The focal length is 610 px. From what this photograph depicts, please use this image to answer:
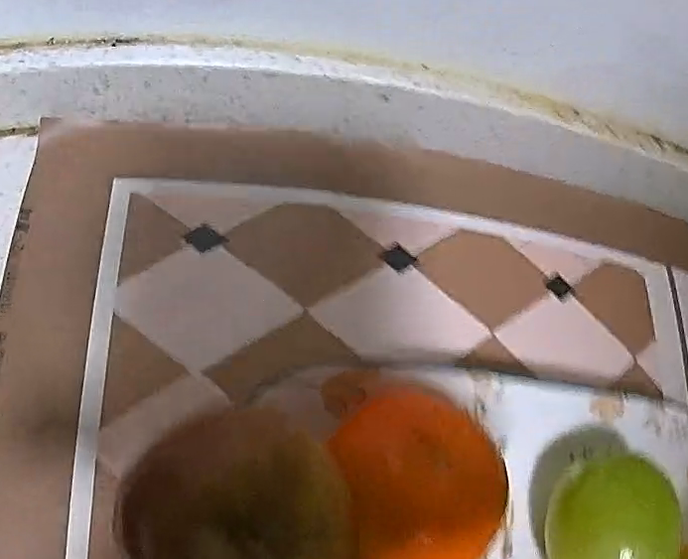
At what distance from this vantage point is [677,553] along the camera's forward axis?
188 millimetres

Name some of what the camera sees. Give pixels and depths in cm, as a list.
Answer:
- brown pear (236, 530): 12.5 cm
- oranges (418, 486): 16.6 cm

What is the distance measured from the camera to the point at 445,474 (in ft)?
0.556

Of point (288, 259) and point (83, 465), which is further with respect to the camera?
point (288, 259)

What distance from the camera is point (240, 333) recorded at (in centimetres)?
23.4

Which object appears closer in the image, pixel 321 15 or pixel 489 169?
pixel 321 15

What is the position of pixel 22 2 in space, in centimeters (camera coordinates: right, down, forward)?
(-11.9, -12.3, 20.8)

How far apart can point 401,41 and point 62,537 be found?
241 mm

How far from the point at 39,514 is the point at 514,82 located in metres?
0.273

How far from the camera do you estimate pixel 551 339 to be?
26.9 cm

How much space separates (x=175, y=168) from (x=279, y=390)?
11.9 cm

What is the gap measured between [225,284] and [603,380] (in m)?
0.177

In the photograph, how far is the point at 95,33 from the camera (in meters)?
0.231

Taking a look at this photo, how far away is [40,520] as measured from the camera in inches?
7.26

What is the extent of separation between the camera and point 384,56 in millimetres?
258

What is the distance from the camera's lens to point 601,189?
316 millimetres

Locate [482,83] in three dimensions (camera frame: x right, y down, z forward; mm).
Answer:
(67, -93, 269)

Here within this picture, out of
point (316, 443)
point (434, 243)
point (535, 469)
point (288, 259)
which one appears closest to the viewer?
point (316, 443)
